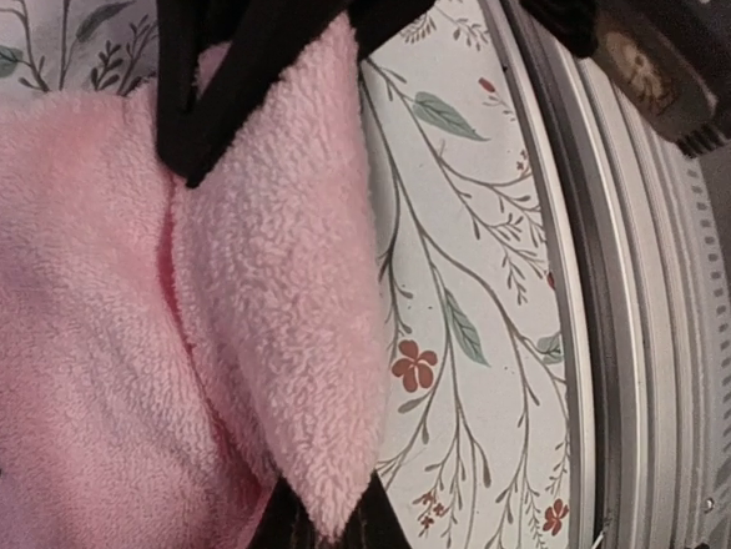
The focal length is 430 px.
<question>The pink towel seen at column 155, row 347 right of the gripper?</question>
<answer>no</answer>
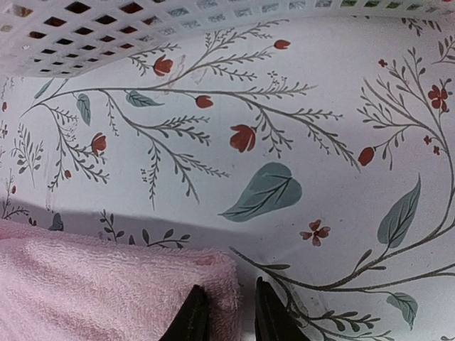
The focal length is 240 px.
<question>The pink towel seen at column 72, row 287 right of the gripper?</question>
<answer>no</answer>
